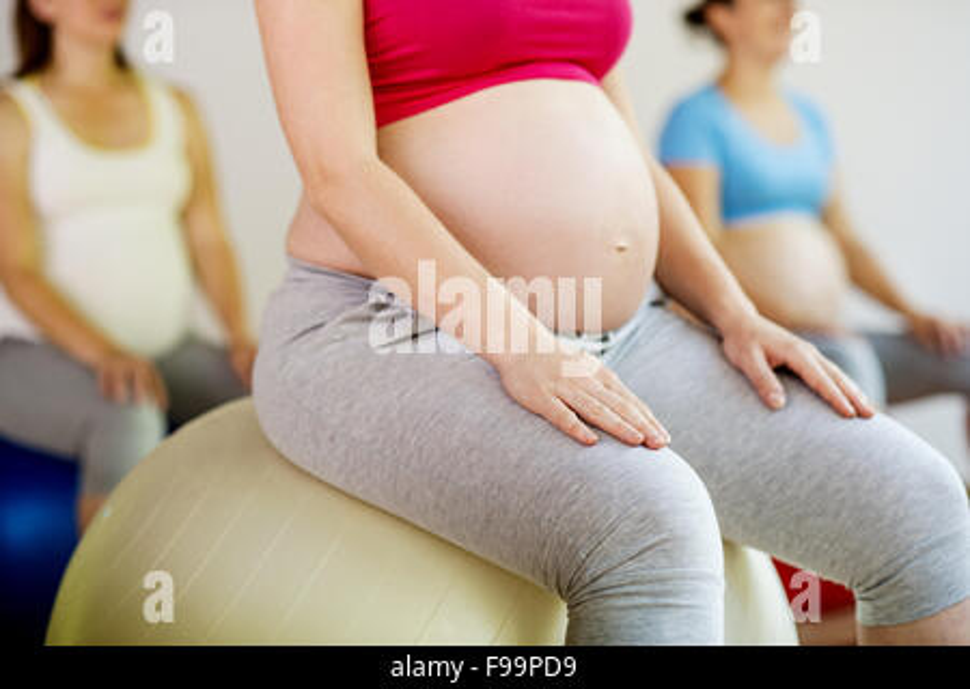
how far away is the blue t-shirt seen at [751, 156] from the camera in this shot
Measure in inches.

Estimated at 115.6in.

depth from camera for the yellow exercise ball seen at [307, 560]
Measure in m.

1.542m from the camera.

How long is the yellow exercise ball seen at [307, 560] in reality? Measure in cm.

Somewhere around 62.8cm.

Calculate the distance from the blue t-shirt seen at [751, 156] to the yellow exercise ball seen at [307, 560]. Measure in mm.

~1597mm

